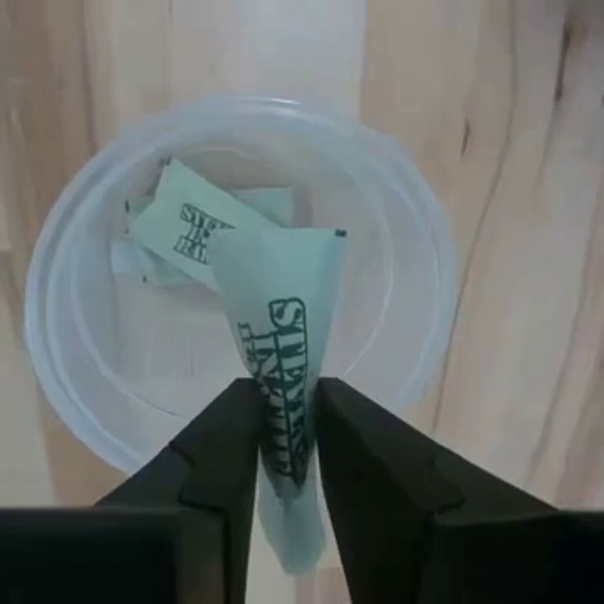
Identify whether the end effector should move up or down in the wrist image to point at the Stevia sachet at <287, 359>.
Up
